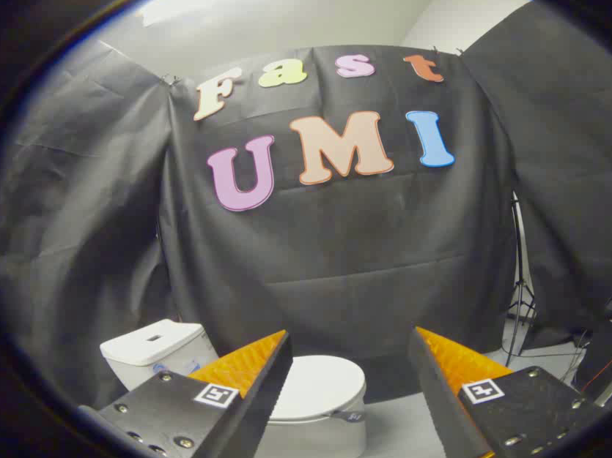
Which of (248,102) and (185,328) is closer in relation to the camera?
(185,328)

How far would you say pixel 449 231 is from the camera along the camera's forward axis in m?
0.767

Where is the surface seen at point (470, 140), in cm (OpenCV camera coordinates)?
(68.4, -46.6, 79.4)

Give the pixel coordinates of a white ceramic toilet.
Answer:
(309, 439)

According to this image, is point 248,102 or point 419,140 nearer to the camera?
point 419,140

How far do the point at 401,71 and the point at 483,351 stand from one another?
1.644m

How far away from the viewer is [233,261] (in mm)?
909

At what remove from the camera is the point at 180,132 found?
1019mm

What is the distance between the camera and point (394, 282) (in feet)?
2.591

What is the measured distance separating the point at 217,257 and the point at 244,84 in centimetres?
98.6

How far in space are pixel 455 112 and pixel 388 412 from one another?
1535 millimetres

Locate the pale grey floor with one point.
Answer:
[398, 439]

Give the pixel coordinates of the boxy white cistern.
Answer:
[152, 346]

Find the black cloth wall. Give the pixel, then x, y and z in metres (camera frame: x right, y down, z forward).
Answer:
(347, 263), at (0.146, 0.141, 0.831)

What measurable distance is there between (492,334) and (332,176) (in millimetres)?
1058

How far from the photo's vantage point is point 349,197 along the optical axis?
0.855 meters

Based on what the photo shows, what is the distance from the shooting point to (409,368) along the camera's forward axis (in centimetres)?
73.2

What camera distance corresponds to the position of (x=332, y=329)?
2.656ft

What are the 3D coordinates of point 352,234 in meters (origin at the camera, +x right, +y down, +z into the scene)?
(0.165, 0.022, 0.840)

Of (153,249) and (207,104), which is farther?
(207,104)

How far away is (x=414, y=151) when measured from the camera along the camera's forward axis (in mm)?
840
